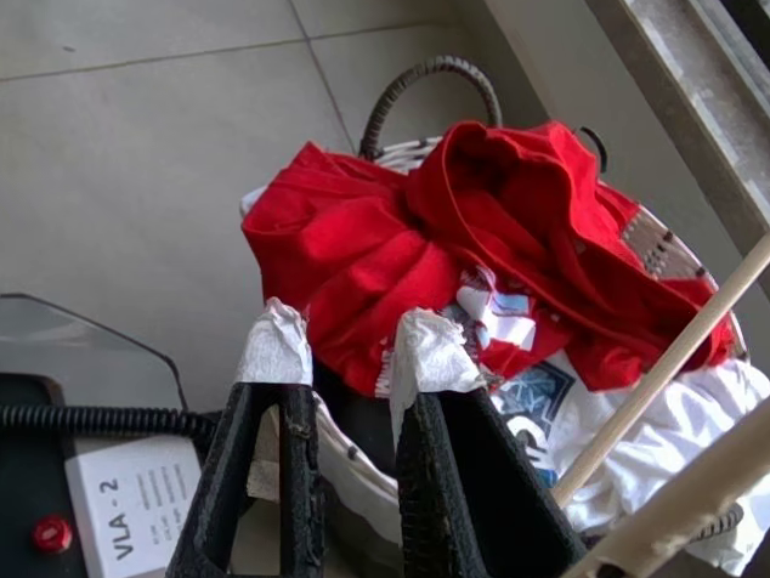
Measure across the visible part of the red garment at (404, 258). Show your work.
True size ≈ 27.2 cm
Edges: (258, 261), (636, 255)
Size in the image = sqrt((636 - 258)^2 + (261 - 255)^2) = 378 px
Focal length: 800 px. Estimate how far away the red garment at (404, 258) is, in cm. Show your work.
Distance = focal length * true size / size in the image = 800 * 27.2 / 378 = 57.6 cm
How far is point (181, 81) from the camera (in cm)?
113.5
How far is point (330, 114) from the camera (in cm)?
113.5
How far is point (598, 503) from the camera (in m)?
0.546
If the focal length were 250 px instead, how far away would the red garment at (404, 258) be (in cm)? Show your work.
Distance = focal length * true size / size in the image = 250 * 27.2 / 378 = 18.0 cm
